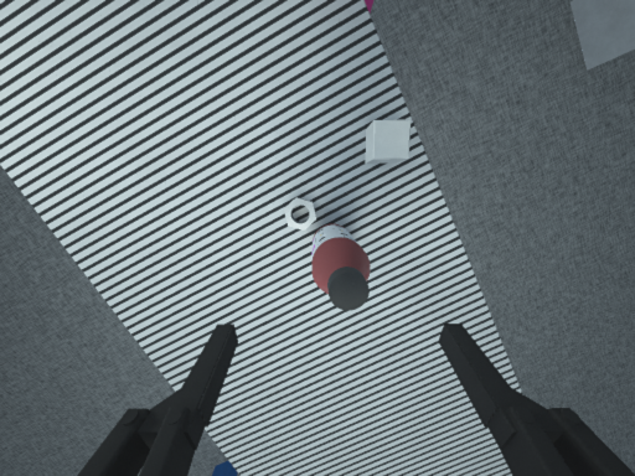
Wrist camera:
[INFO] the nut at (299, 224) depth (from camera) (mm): 301
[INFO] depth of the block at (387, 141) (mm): 262
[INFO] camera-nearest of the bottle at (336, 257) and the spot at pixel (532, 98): bottle at (336, 257)
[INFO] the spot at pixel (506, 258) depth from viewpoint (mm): 1261
